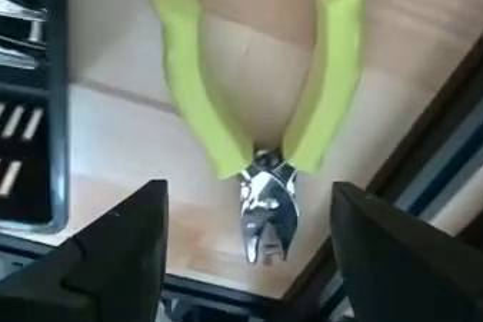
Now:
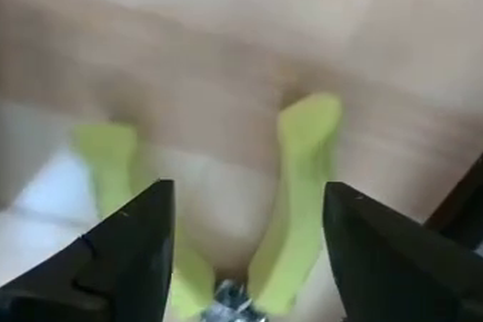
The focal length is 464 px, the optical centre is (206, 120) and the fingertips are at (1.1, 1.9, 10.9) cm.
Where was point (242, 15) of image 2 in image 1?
out of view
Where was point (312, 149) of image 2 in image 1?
[350, 9]
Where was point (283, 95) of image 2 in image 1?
out of view
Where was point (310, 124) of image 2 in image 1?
out of view
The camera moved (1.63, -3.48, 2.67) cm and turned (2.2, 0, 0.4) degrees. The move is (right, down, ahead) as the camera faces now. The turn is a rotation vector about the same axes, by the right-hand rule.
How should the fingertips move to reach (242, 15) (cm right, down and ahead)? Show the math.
In image 1: out of view, so can't triangulate
Depth by eye ≈ 10.8 cm
Right of the camera = (x - centre x) * depth / focal length = (242 - 206) * 10.8 / 464 = 0.8 cm
Down from the camera = (y - centre y) * depth / focal length = (15 - 120) * 10.8 / 464 = -2.4 cm
Offset = (right, down, depth) - fingertips = (0.8, -2.4, 10.8) - (1.1, 1.9, 10.9) = (-0.3, -4.3, -0.1) cm
Between the fingers? no
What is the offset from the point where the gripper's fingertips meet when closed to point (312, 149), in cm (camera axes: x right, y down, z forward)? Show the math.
In image 1: (350, 9)
Lens distortion: small
Without the rotation = (350, 9) rotated by (-2.2, 0, -0.4) degrees = (348, 27)
Parallax in y = 27 - 149 = -122 px
Pixels from centre = 27 - 120 = -93 px
Depth = (focal length * move down - pixels from centre * move ahead) / parallax = (464 * (-3.48) - (-93) * 2.67) / (-122) = (-1614.72 - (-248.31)) / (-122) = -1366.41 / (-122) = 11.2 cm
Right of the camera = (x - centre x) * depth / focal length = (312 - 206) * 11.2 / 464 = 2.6 cm
Down from the camera = (y - centre y) * depth / focal length = (149 - 120) * 11.2 / 464 = 0.7 cm
Offset = (right, down, depth) - fingertips = (2.6, 0.7, 11.2) - (1.1, 1.9, 10.9) = (1.5, -1.2, 0.3) cm
Between the fingers? maybe
